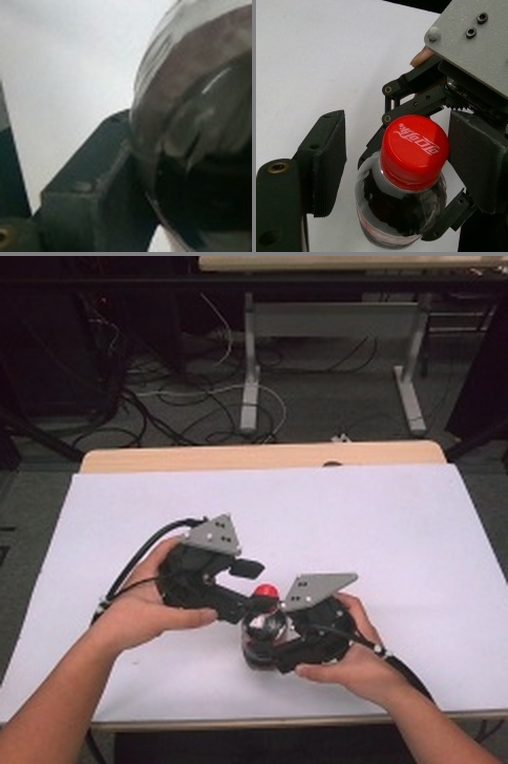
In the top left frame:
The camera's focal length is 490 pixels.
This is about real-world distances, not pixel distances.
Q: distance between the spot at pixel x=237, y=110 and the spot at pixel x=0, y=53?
distance from the spot at pixel x=237, y=110 to the spot at pixel x=0, y=53 is roughly 249 millimetres
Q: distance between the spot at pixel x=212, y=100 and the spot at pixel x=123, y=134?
distance from the spot at pixel x=212, y=100 to the spot at pixel x=123, y=134 is roughly 27 millimetres
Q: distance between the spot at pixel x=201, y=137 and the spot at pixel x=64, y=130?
distance from the spot at pixel x=201, y=137 to the spot at pixel x=64, y=130 is roughly 188 millimetres
